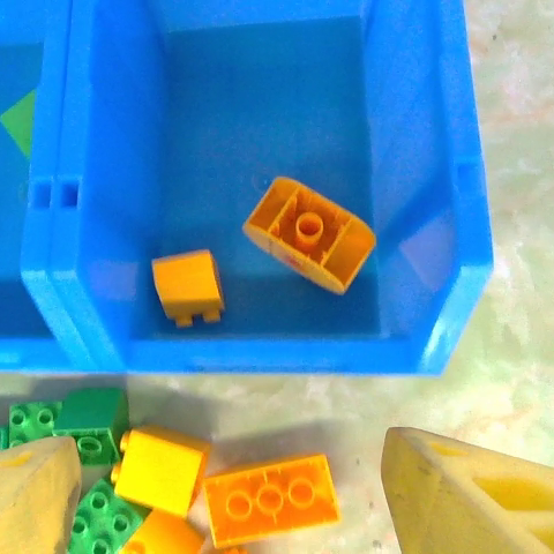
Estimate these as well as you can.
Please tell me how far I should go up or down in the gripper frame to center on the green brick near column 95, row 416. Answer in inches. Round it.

down: 4

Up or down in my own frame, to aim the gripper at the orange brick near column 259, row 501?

down

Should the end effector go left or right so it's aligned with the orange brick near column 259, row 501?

right

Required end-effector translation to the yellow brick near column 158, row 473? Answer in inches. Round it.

left: 1, down: 4, forward: 4

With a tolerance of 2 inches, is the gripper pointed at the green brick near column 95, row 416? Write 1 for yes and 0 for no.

0

